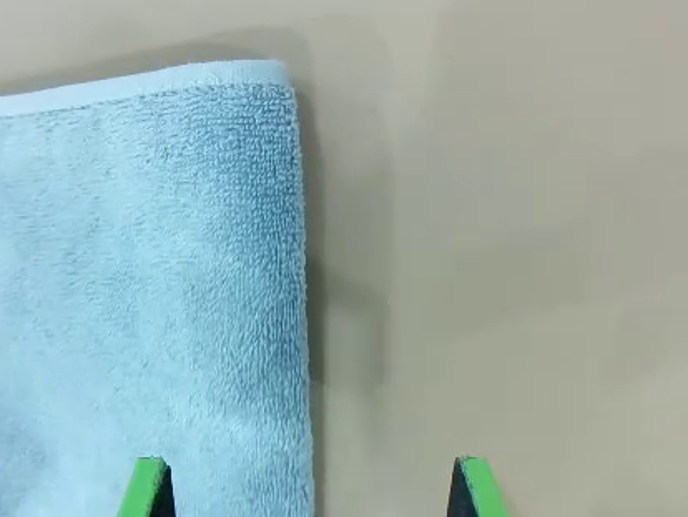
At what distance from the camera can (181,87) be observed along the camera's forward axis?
0.17 meters

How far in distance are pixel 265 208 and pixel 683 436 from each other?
0.16 metres

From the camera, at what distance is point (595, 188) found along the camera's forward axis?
170 millimetres

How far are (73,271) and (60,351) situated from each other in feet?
0.10

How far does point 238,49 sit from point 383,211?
0.226 ft

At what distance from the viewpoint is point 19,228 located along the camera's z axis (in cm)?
19.3

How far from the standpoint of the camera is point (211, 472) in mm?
193

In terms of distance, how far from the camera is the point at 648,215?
168 mm

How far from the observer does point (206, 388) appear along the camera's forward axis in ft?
0.62

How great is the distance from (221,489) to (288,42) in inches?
5.89

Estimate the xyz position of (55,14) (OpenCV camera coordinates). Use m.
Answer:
(-0.102, -0.092, 0.189)

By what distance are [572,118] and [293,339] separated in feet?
0.35

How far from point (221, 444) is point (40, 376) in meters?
0.07

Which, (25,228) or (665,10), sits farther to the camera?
(25,228)

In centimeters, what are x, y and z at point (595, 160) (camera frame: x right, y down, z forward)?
(7.5, -3.0, 16.9)

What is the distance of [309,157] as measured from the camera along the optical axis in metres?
0.18

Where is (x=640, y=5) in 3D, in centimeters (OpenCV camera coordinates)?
(9.2, -7.9, 15.9)

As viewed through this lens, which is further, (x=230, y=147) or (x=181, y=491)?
(x=181, y=491)

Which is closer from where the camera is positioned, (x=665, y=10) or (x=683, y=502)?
(x=665, y=10)

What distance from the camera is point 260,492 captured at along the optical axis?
0.19 meters

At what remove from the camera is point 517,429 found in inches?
7.28
